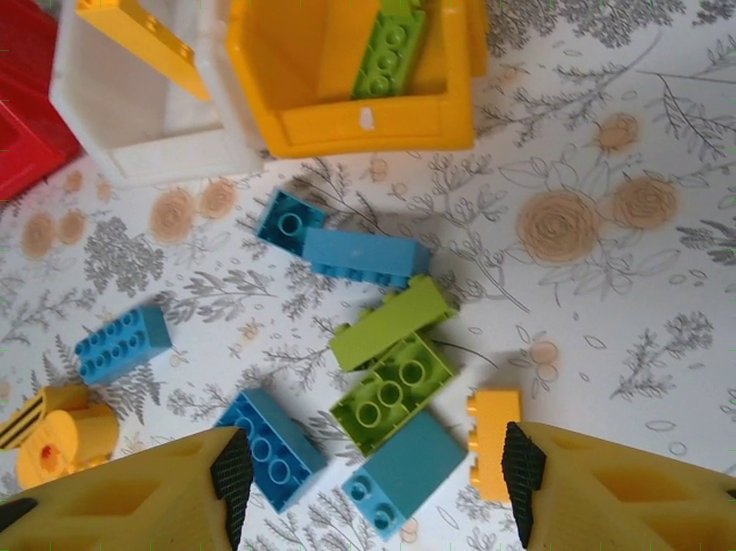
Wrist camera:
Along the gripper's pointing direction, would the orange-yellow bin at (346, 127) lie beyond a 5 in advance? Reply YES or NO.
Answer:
YES
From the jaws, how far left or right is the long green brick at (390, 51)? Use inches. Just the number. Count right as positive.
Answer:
0.5
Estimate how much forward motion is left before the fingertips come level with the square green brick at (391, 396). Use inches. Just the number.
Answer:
4.6
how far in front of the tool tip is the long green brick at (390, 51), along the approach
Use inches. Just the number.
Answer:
8.9
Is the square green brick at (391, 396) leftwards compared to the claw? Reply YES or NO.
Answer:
NO
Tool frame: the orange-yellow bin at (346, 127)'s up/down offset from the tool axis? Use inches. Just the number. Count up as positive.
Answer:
1.6
